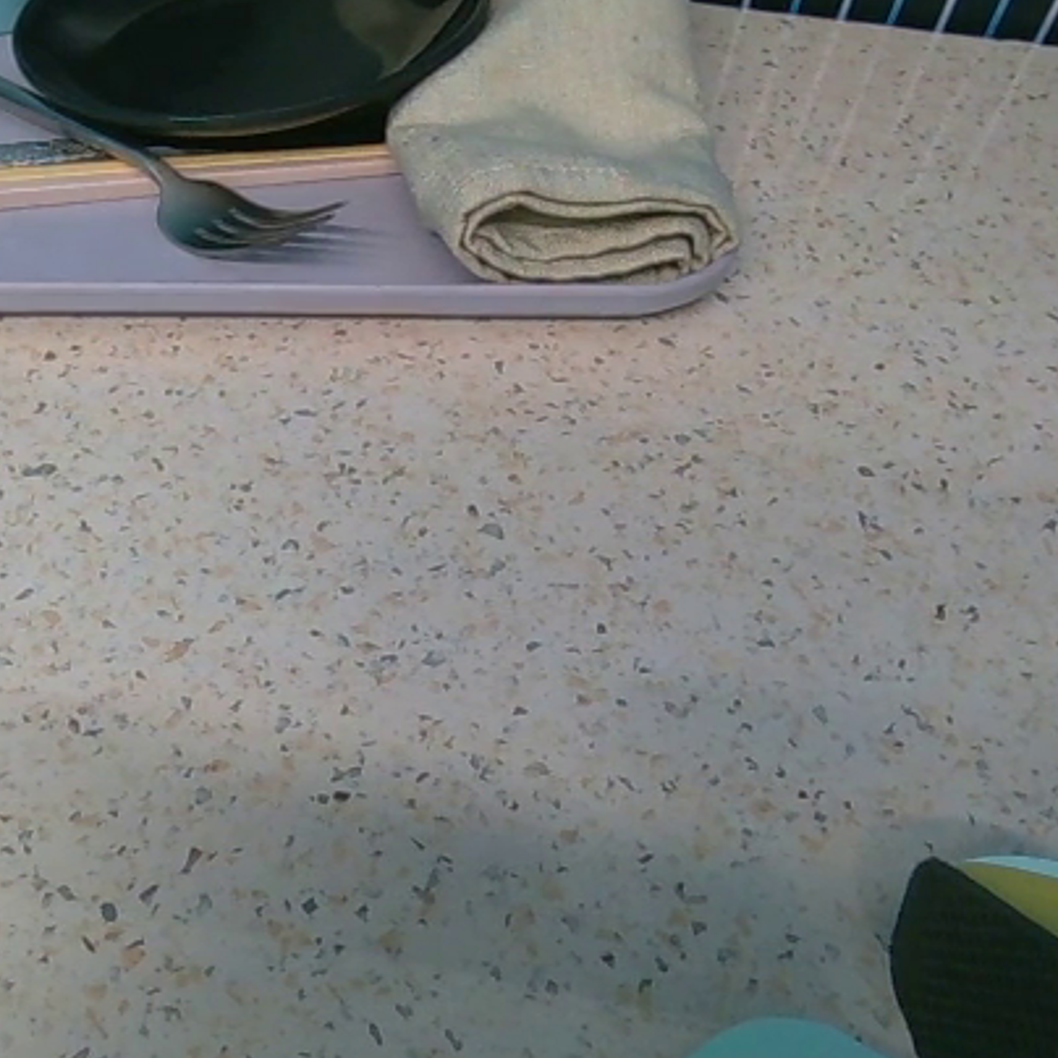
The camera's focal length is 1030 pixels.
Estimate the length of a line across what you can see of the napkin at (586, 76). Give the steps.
Actual size ≈ 8.4 cm
Endpoints: (400, 104), (693, 60)
Apparent size = √((693 − 400)² + (104 − 60)²) = 296 px
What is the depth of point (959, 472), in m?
0.24
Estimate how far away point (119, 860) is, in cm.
17.4
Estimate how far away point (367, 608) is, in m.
0.21
